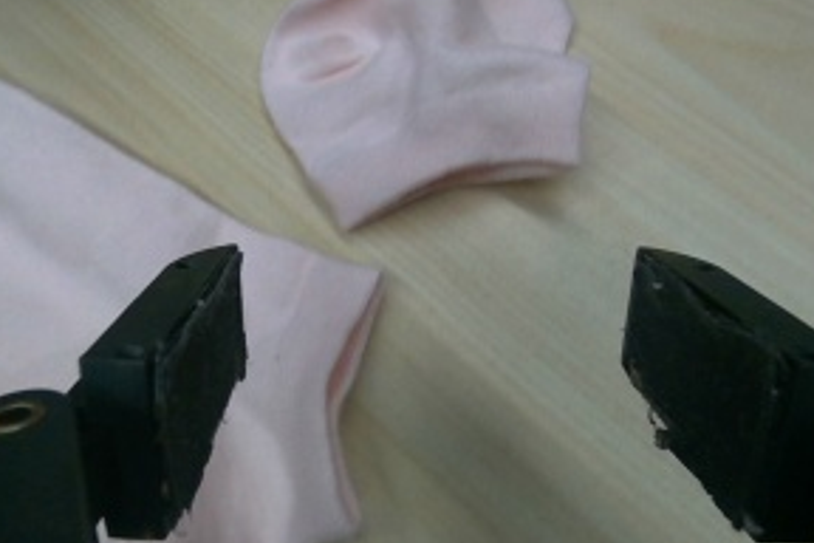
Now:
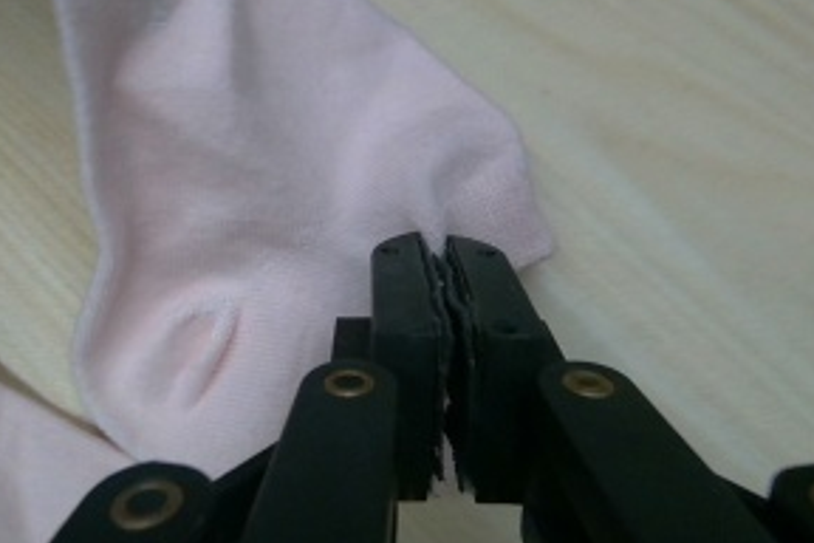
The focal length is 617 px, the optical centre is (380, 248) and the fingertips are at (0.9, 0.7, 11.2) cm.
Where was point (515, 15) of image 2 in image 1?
out of view
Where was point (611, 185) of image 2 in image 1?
[667, 64]
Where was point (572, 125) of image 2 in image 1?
[633, 25]
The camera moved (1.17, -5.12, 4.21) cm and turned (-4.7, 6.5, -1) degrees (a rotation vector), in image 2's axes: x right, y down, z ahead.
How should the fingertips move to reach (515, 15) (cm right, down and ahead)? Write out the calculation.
In image 1: out of view, so can't triangulate
Estimated depth ≈ 14.6 cm
Right of the camera = (x − centre x) × depth ÷ focal length = (515 − 380) × 14.6 ÷ 617 = 3.2 cm
Down from the camera = (y − centre y) × depth ÷ focal length = (15 − 248) × 14.6 ÷ 617 = -5.5 cm
Offset = (right, down, depth) − fingertips = (3.2, -5.5, 14.6) − (0.9, 0.7, 11.2) = (2.3, -6.2, 3.4) cm
Is that point where the fingertips would close? no
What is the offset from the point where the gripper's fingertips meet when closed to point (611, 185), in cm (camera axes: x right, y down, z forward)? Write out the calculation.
In image 1: (667, 64)
Lens distortion: small
Corrected for the turn = (667, 64) rotated by (4.7, -6.5, 1) degrees = (596, 22)
Shift in y = 22 − 185 = -163 px
Pixels from centre = 22 − 248 = -226 px
Depth = (focal length × move down − pixels from centre × move ahead) ÷ shift = (617 × (-5.12) − (-226) × 4.21) ÷ (-163) = (-3159.04 − (-951.46)) ÷ (-163) = -2207.58 ÷ (-163) = 13.5 cm
Right of the camera = (x − centre x) × depth ÷ focal length = (611 − 380) × 13.5 ÷ 617 = 5.1 cm
Down from the camera = (y − centre y) × depth ÷ focal length = (185 − 248) × 13.5 ÷ 617 = -1.4 cm
Offset = (right, down, depth) − fingertips = (5.1, -1.4, 13.5) − (0.9, 0.7, 11.2) = (4.2, -2.1, 2.3) cm
Is that point where the fingertips would close? no
